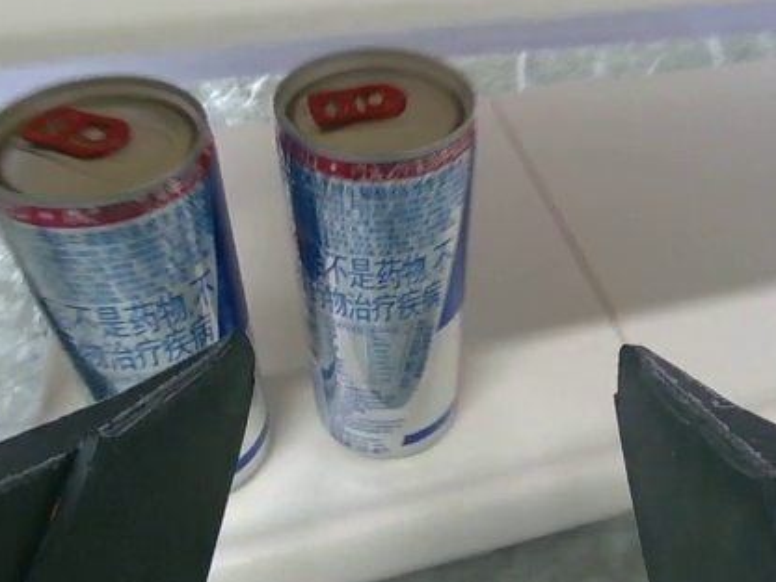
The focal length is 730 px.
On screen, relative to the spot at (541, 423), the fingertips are higher.
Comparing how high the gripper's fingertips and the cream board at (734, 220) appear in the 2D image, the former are lower.
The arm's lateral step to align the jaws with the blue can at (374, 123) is 0.6 inches left.
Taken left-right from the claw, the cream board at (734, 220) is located 5.5 inches right.
